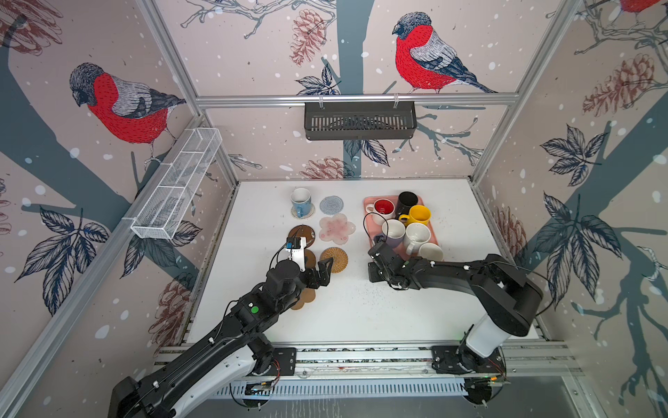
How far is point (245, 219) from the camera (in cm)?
109.5
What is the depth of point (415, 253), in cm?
91.4
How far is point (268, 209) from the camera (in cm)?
112.3
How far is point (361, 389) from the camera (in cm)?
70.6
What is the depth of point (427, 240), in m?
0.91
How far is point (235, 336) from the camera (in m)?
0.50
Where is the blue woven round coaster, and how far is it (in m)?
(332, 204), 1.126 m
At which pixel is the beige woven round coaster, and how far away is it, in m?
(313, 210), 1.118 m
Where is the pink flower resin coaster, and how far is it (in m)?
(336, 228), 1.052 m
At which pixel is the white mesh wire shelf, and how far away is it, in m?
(156, 221), 0.699 m
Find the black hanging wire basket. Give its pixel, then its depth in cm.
(324, 121), 108.5 cm
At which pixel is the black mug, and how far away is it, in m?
(407, 199), 1.025 m
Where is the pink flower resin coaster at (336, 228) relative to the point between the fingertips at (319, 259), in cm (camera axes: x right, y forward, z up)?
4.5, 28.3, 6.2
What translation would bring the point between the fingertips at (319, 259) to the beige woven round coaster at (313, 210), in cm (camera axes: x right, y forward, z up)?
-5.9, 34.9, 13.7
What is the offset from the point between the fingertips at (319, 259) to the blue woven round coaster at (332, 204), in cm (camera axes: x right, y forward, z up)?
2.3, 35.7, 16.0
